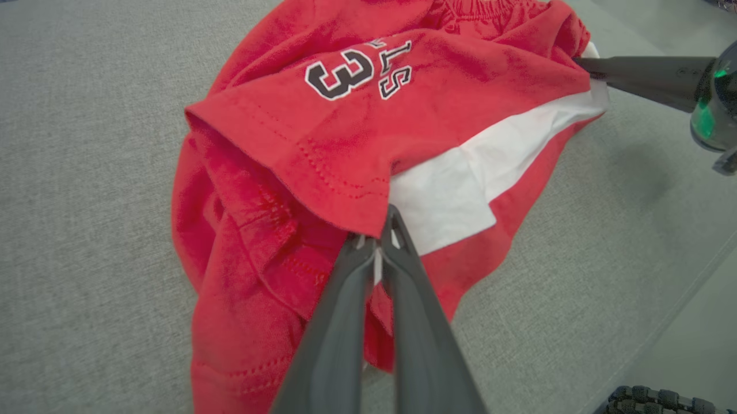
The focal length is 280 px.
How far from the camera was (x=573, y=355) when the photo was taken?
0.145m

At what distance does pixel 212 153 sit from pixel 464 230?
0.322 ft

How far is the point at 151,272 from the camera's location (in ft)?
0.367

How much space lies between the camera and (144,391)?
0.316 ft

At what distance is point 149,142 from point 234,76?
0.056 m

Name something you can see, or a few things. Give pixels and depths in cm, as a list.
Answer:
- garment (346, 126): 10.9 cm

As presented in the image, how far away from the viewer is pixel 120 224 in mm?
117

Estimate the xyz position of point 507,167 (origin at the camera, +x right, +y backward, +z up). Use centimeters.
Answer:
(7.2, -14.4, 1.6)

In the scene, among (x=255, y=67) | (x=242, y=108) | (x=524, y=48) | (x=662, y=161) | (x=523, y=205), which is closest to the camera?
(x=242, y=108)

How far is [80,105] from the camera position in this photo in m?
0.143

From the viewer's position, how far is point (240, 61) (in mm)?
131

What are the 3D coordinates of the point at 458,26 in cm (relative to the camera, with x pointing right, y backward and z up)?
(5.9, -17.9, 11.2)

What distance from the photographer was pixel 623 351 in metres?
0.157

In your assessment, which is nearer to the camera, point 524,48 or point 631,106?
point 524,48

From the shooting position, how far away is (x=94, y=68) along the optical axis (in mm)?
157

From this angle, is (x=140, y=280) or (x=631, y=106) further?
(x=631, y=106)

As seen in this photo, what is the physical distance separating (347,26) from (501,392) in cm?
19.7

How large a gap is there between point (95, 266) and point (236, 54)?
110 mm
